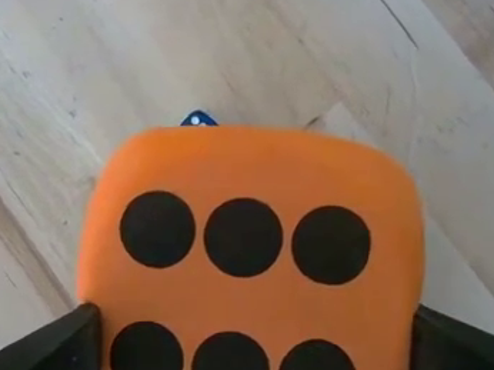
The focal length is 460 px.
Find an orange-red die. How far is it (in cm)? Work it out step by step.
Position in the image: (251, 265)
Opposite edges: (78, 291), (413, 313)
Size in pixels = sqrt((413 - 78)^2 + (313 - 291)^2) = 336 px
Actual size: about 7.3 cm
Depth = focal length * actual size / size in pixels = 460 * 7.3 / 336 = 10.0 cm
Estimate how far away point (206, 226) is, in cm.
10.0
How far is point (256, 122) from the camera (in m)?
0.180
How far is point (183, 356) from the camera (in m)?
0.100
